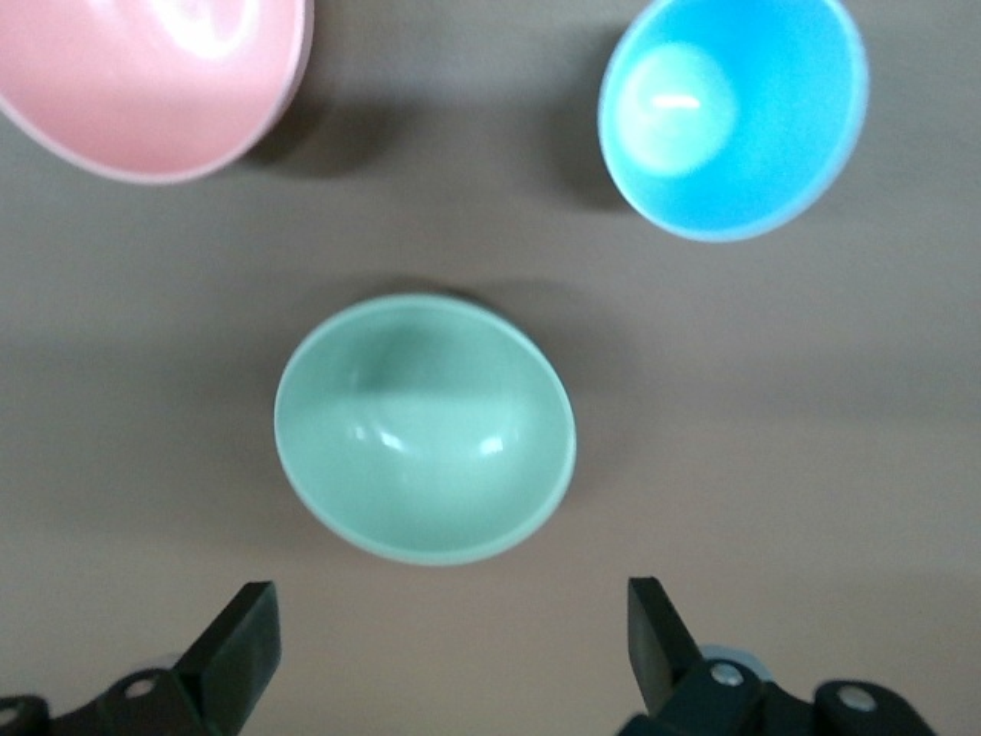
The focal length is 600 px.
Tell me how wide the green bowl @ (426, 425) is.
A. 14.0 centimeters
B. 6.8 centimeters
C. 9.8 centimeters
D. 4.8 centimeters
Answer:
A. 14.0 centimeters
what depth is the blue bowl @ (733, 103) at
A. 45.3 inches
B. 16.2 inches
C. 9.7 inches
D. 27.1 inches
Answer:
C. 9.7 inches
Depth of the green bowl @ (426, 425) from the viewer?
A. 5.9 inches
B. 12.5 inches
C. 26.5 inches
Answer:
B. 12.5 inches
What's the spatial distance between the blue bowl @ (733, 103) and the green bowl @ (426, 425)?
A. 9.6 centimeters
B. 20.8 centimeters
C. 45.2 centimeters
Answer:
B. 20.8 centimeters
